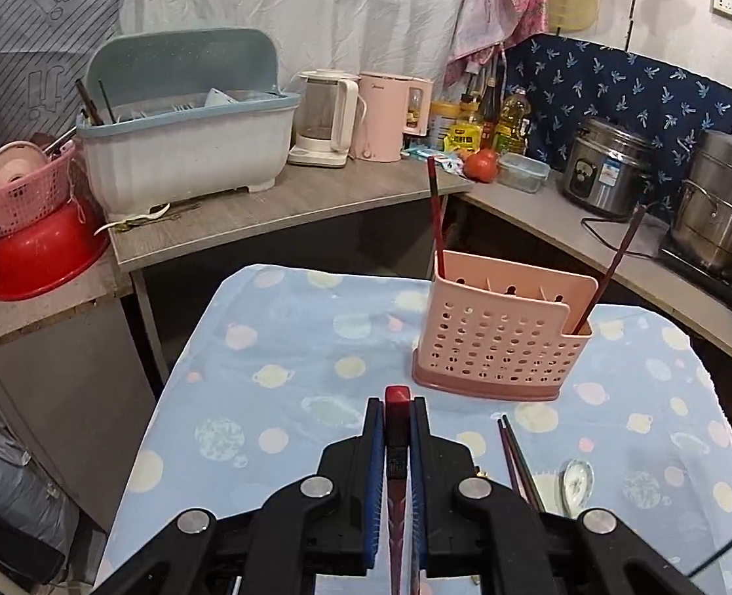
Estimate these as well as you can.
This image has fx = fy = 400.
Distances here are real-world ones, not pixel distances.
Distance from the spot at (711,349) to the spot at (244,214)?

Somewhere around 1010 mm.

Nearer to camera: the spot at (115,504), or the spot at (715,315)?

The spot at (715,315) is closer.

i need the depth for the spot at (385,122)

The camera is 950 mm from the spot at (385,122).

